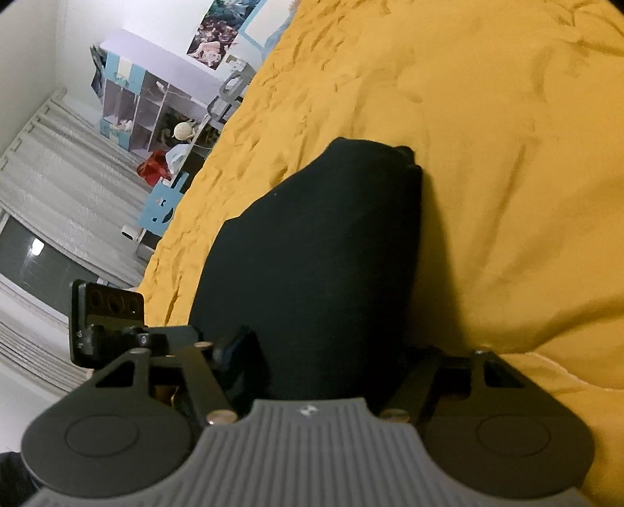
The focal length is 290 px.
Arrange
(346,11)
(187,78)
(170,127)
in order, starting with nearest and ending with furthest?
(346,11), (187,78), (170,127)

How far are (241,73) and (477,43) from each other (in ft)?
6.36

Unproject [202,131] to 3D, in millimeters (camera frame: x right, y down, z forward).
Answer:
(-783, -887, 1911)

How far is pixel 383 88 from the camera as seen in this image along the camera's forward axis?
0.23 metres

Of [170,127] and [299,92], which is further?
[170,127]

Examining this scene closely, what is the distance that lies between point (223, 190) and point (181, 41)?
1882 mm

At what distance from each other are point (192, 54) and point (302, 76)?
1675mm

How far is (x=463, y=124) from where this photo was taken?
5.06 inches

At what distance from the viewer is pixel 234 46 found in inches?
63.56

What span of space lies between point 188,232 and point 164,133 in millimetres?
2388

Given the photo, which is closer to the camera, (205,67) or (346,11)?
(346,11)

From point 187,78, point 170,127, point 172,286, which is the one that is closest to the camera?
point 172,286

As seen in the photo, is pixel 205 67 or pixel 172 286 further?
pixel 205 67

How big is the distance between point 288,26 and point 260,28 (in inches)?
22.12

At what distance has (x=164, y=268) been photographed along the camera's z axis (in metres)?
0.79

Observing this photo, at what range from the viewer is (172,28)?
1504 millimetres

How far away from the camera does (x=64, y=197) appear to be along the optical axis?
2220mm

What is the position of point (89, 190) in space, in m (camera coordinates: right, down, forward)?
(-2.325, -0.689, 2.422)

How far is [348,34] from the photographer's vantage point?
2.077ft

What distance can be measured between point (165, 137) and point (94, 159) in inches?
35.56

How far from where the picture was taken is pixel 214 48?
1653 millimetres

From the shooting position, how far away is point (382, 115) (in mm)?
203

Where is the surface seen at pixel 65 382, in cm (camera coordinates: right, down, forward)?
(-207.3, 106.8, 165.9)
